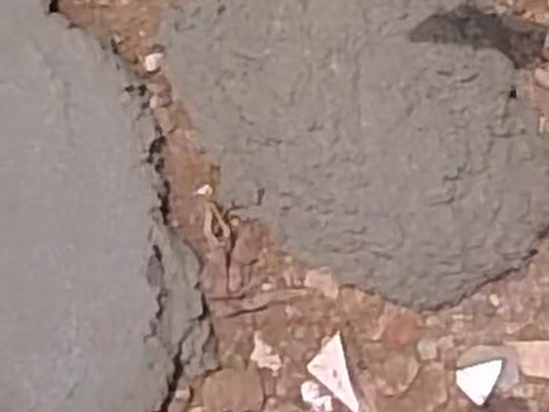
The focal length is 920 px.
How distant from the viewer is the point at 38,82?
781 millimetres

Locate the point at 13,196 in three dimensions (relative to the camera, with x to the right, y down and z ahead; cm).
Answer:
(-21.6, -0.8, 77.2)

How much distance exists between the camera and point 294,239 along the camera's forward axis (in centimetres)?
74.4

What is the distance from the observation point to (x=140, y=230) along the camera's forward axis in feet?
2.486

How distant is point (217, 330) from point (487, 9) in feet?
1.183

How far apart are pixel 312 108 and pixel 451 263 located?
164 mm

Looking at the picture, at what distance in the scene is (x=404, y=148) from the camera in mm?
700

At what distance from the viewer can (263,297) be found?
0.761 metres

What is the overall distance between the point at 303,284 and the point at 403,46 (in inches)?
8.23

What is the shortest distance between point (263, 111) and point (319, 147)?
0.193 feet

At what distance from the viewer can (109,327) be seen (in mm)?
744

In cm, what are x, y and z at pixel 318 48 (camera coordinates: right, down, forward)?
(3.5, -12.4, 72.2)

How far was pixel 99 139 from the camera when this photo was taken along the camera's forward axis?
0.771 meters

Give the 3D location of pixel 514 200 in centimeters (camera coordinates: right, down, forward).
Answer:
(18.8, -0.4, 71.1)

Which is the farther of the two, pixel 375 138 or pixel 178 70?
pixel 178 70

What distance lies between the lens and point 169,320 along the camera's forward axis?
750mm

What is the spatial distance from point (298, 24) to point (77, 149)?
0.691 feet

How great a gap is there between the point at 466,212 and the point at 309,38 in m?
0.185

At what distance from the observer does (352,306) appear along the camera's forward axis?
749 millimetres
